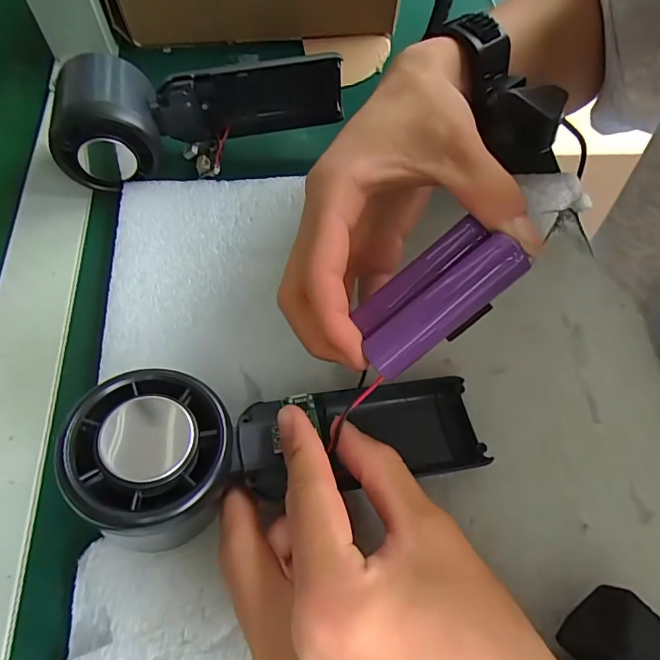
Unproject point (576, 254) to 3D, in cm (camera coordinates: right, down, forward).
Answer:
(14.2, -4.3, 26.8)

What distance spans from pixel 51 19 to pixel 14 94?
0.251 ft

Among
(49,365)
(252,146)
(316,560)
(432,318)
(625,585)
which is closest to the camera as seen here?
(316,560)

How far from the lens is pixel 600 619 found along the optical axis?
0.553 feet

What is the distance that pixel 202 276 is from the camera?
250mm

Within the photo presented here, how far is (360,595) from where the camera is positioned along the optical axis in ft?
0.402

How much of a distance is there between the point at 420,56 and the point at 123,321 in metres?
0.189

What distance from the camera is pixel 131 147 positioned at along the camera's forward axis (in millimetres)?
253

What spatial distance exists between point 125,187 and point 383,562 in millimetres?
242

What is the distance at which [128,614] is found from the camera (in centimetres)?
18.1

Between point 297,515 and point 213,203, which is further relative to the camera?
point 213,203

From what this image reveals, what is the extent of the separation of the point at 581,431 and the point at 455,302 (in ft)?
0.357

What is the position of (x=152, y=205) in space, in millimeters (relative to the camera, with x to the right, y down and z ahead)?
(-101, -71, 265)

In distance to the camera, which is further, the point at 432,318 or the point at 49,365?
the point at 49,365

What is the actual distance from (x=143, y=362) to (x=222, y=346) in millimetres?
38

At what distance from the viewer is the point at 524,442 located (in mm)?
219

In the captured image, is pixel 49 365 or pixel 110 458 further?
pixel 49 365

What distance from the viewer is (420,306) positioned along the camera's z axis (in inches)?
6.87

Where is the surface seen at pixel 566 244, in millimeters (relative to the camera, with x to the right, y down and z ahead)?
(139, -50, 272)

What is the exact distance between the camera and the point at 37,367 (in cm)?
23.1

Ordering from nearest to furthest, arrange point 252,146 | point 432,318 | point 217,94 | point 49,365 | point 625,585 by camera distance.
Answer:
1. point 432,318
2. point 625,585
3. point 49,365
4. point 217,94
5. point 252,146

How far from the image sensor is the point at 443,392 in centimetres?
21.9

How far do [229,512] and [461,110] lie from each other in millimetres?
179
